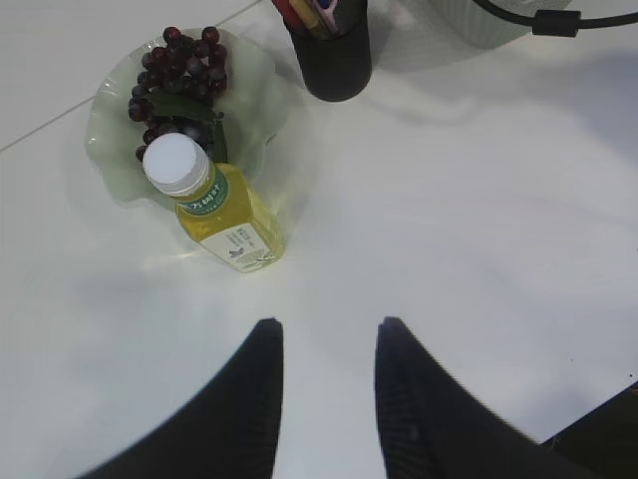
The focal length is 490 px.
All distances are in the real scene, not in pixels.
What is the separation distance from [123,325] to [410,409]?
0.488m

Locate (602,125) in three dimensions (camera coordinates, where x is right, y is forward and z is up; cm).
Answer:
(28.6, 49.9, 9.9)

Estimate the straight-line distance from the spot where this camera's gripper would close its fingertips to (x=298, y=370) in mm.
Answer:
365

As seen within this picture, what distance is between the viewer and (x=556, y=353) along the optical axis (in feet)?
1.439

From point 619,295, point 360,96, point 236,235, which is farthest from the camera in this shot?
point 360,96

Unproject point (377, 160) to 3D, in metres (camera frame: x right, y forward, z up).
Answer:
(0.062, 0.526, 0.068)

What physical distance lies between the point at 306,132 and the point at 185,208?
22.4cm

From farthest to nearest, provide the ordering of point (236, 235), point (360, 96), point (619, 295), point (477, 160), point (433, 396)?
point (360, 96) → point (477, 160) → point (619, 295) → point (236, 235) → point (433, 396)

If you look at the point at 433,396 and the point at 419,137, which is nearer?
the point at 433,396

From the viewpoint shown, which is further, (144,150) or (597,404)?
(144,150)

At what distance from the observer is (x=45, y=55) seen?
64.9cm

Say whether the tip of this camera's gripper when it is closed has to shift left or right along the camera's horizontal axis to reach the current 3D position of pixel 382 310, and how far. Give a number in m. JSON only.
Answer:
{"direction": "right", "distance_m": 0.059}

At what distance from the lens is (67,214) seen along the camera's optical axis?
567 mm

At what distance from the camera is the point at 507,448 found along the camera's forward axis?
68mm

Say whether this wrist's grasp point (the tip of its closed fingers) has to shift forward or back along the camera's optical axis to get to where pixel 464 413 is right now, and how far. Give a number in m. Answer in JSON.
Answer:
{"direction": "back", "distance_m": 0.043}

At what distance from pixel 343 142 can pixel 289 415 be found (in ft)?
0.935

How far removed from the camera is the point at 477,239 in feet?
1.581

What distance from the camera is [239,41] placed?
21.27 inches

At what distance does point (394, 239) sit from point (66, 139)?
1.359 feet

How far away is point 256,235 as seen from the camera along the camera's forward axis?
0.424 m

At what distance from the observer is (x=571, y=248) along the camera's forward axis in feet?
1.525

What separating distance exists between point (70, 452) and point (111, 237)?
0.715 ft

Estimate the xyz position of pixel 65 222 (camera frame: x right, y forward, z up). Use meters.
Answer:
(-0.289, 0.564, 0.001)

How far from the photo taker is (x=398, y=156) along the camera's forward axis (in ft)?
1.717

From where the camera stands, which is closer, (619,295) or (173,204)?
(619,295)

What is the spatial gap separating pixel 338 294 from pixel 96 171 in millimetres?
323

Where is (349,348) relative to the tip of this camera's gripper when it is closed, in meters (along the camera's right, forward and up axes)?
(0.027, 0.347, -0.088)
